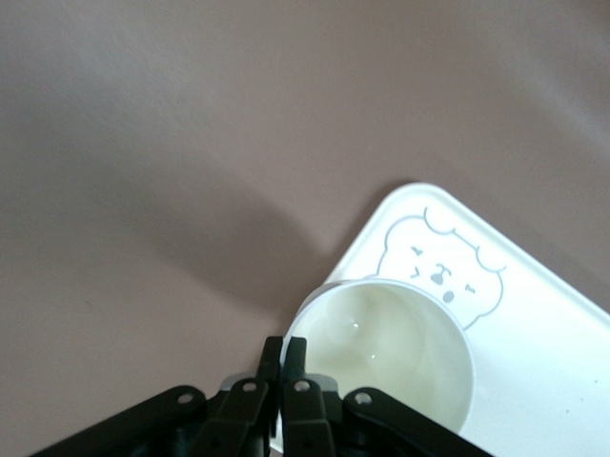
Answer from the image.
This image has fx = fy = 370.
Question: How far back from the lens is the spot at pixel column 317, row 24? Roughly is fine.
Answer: About 10 inches

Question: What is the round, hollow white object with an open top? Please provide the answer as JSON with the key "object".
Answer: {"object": "cup"}

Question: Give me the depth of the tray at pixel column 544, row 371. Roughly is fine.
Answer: About 11 inches

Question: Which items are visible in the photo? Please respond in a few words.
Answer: A cup, a tray and a black gripper.

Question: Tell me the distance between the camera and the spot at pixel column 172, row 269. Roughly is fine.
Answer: About 10 inches

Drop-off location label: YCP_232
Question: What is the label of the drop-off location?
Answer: The label of the drop-off location is YCP_232.

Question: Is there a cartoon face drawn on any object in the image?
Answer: Yes, a cartoon face is drawn on one of the objects.

